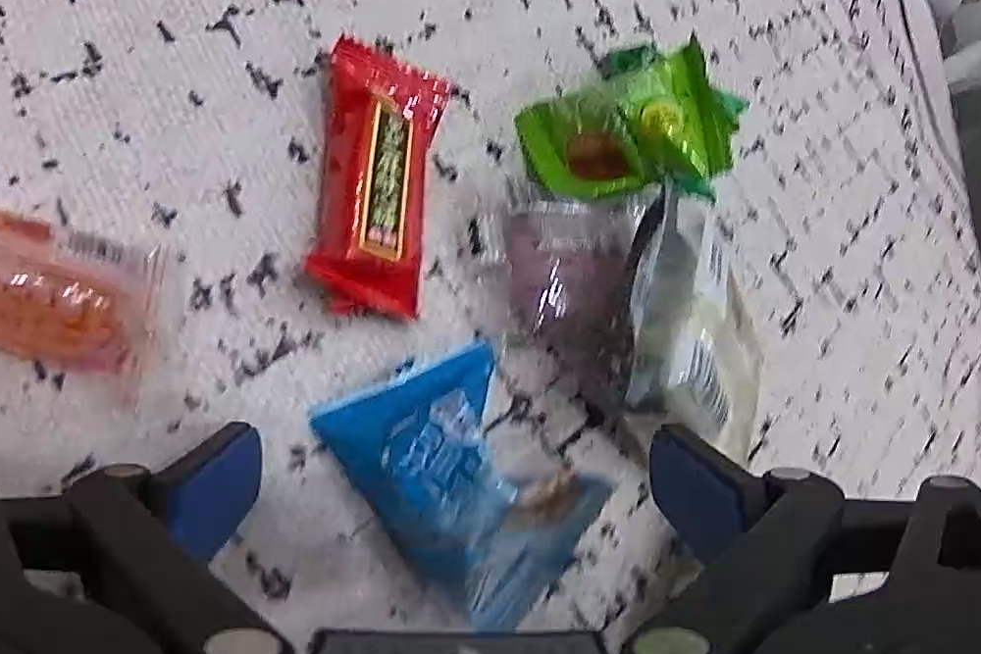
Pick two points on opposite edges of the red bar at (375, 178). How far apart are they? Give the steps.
Physical span ≈ 2.6 cm
Endpoints: (322, 171), (425, 186)
Apparent span = √((425 - 322)² + (186 - 171)²) = 104 px
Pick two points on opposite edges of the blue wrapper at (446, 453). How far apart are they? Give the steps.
Physical span ≈ 5.8 cm
Endpoints: (385, 384), (557, 578)
Apparent span = √((557 - 385)² + (578 - 384)²) = 259 px
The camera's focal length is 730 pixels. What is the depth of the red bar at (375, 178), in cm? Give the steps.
Distance from the camera = focal length · physical span / apparent span = 730 · 2.6 / 104 = 18.2 cm
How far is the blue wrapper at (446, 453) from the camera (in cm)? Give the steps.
Distance from the camera = focal length · physical span / apparent span = 730 · 5.8 / 259 = 16.3 cm
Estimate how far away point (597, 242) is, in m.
0.191
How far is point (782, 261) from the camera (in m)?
0.274
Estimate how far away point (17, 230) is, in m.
0.123
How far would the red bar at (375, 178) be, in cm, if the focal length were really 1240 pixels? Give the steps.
Distance from the camera = focal length · physical span / apparent span = 1240 · 2.6 / 104 = 31.0 cm
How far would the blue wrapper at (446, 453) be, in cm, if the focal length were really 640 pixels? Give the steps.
Distance from the camera = focal length · physical span / apparent span = 640 · 5.8 / 259 = 14.3 cm
